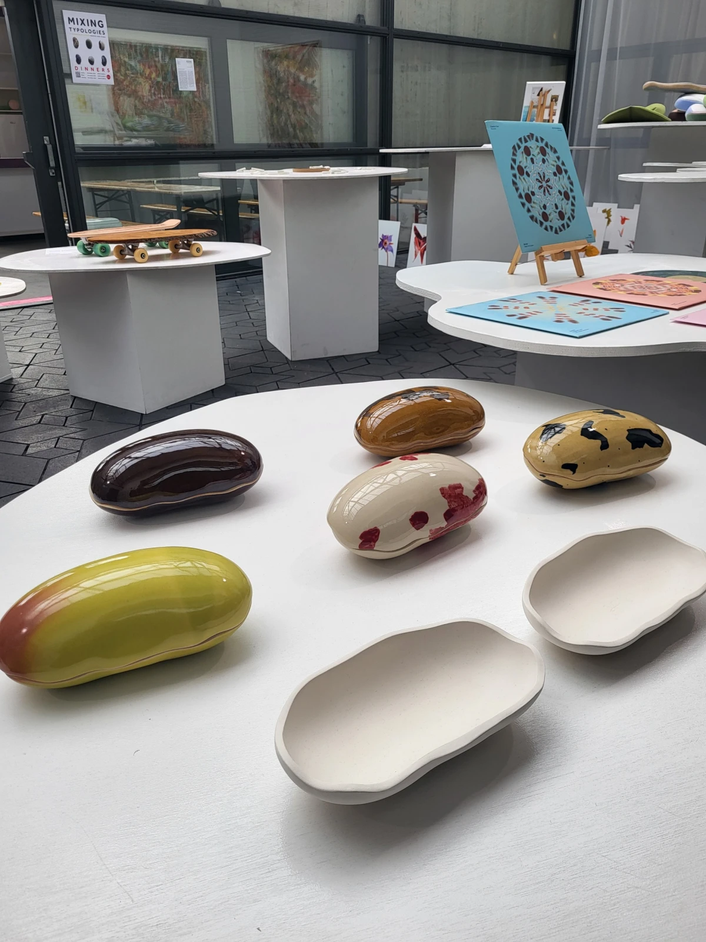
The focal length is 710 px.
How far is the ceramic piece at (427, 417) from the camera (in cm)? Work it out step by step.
Edge pixels: (354, 433), (482, 407)
Physical size: about 17.9 cm
Size in the image = sqrt((482 - 354)^2 + (433 - 407)^2) = 131 px
Depth = focal length * physical size / size in the image = 710 * 17.9 / 131 = 97.0 cm
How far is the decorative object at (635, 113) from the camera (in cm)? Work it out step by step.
Edge pixels: (601, 119), (668, 116)
Physical size: about 30.9 cm
Size in the image = sqrt((668 - 601)^2 + (119 - 116)^2) = 67 px
Depth = focal length * physical size / size in the image = 710 * 30.9 / 67 = 327.4 cm
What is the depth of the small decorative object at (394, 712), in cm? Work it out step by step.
Edge pixels: (285, 773), (522, 641)
Physical size: about 20.4 cm
Size in the image = sqrt((522 - 285)^2 + (773 - 641)^2) = 271 px
Depth = focal length * physical size / size in the image = 710 * 20.4 / 271 = 53.4 cm
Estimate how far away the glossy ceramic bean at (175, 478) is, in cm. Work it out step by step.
Edge pixels: (89, 489), (261, 455)
Physical size: about 20.2 cm
Size in the image = sqrt((261 - 89)^2 + (489 - 455)^2) = 175 px
Depth = focal length * physical size / size in the image = 710 * 20.2 / 175 = 82.0 cm
